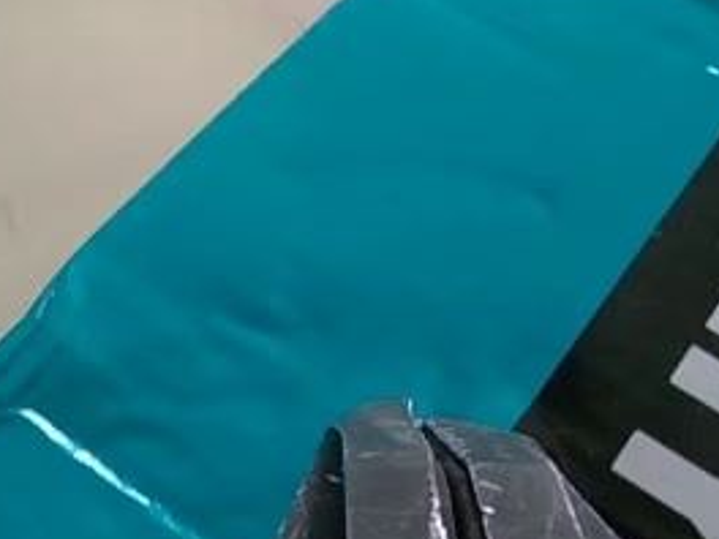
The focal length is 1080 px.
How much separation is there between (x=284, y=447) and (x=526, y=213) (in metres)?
0.039

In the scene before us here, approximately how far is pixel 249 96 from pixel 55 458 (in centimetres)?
5.3

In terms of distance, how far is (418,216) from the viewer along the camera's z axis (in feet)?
0.416

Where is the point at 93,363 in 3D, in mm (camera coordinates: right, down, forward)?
(-29, 10, 117)

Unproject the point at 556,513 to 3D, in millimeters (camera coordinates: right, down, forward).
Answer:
(15, 18, 80)

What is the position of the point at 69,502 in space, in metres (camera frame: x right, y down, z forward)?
(-0.030, 0.024, 0.108)

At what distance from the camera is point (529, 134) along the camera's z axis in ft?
0.432

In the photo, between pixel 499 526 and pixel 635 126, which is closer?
pixel 499 526

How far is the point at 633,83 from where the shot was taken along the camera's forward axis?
134 millimetres

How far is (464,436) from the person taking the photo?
93mm

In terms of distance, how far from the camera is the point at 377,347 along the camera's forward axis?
4.66 inches

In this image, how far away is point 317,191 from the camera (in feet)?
0.426

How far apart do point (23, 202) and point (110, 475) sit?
10.2 centimetres

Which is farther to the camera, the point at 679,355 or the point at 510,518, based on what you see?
the point at 679,355

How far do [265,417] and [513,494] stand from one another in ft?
0.126

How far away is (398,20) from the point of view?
14.4cm

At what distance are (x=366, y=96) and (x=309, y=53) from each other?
1.1 centimetres

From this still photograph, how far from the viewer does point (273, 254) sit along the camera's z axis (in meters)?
0.125

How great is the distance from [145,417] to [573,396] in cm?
4.6

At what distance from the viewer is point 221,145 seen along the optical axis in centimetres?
13.3

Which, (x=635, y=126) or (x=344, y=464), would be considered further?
(x=635, y=126)
